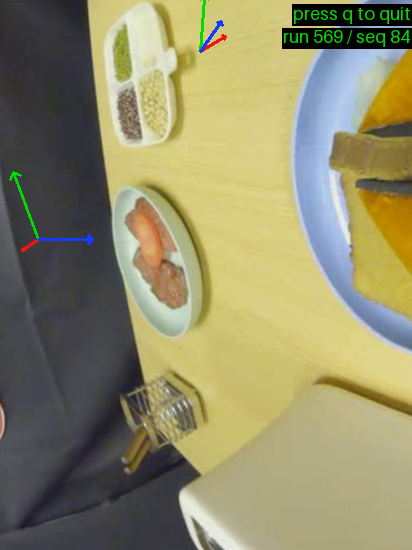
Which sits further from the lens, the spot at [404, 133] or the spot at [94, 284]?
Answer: the spot at [94, 284]
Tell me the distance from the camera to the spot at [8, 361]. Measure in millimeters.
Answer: 687 mm
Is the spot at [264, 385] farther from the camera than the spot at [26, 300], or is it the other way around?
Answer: the spot at [26, 300]
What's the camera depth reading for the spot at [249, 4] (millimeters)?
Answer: 236 mm
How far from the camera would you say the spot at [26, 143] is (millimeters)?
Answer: 603 mm
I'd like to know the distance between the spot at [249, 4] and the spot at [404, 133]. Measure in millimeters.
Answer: 214 mm
